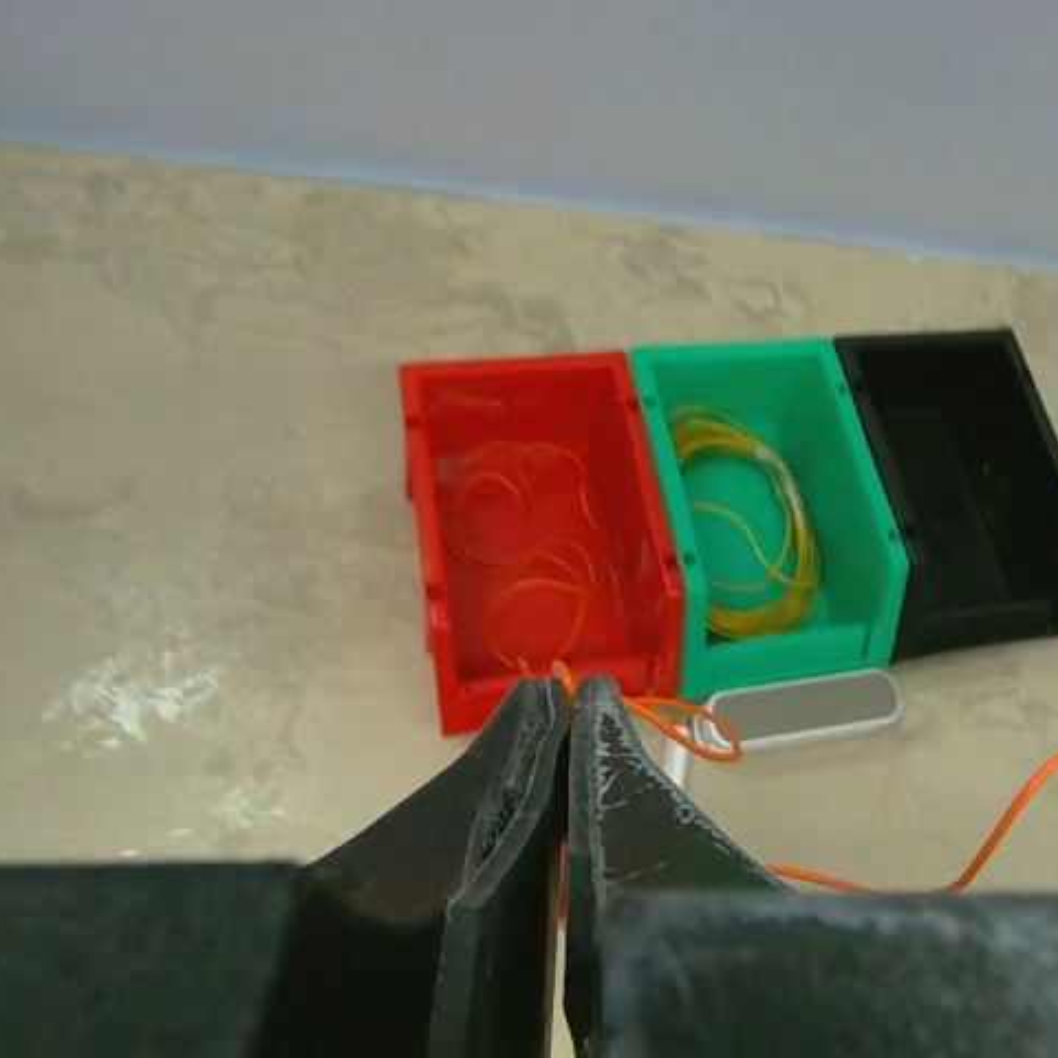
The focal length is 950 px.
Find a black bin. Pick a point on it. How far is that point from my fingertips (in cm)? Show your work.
Where the fingertips would meet: pixel (570, 698), depth ≈ 14.8 cm
Black bin: pixel (992, 512), depth ≈ 59.0 cm
Ahead = object depth - fingertip depth = 59.0 - 14.8 = 44.2 cm
Right of the fingertips ≈ 24.0 cm
Down from the fingertips ≈ -4.1 cm
Distance = √(ahead² + right² + down²) = √(44.2² + 24.0² + (-4.1)²) = 50.5 cm
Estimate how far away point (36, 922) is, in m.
0.032
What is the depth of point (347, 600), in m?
0.501
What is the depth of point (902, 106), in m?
0.587
